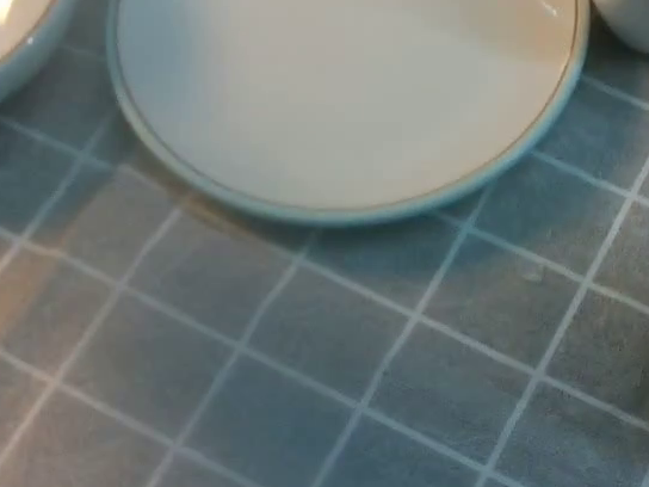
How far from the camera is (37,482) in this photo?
379 millimetres

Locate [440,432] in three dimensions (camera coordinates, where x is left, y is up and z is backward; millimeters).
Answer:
(-39, -64, -363)

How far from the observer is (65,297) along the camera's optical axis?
40.7 centimetres

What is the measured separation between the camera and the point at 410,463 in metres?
0.360

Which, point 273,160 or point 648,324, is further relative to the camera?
point 273,160

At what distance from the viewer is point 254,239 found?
1.329 ft

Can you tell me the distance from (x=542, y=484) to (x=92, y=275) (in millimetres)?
177

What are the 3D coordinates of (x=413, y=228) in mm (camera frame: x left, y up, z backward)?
(-32, 6, -397)

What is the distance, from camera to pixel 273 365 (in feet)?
1.257

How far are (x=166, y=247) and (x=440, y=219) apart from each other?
100 mm

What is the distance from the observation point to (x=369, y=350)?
1.245 ft

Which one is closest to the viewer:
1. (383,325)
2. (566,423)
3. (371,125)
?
(566,423)

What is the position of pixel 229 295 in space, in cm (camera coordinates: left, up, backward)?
(3.3, -1.9, -39.7)

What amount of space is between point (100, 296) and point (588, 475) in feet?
0.601

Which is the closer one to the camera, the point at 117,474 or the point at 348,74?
the point at 117,474

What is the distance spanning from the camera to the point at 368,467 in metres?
0.362

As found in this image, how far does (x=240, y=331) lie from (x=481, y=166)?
10.3 cm

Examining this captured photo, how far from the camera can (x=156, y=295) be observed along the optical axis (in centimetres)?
40.2

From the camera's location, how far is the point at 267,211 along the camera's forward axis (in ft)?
1.269

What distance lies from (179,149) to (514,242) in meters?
0.126

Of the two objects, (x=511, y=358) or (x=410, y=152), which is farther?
(x=410, y=152)

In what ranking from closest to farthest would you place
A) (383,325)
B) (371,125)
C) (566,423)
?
(566,423) < (383,325) < (371,125)

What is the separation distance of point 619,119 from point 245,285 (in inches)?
6.03
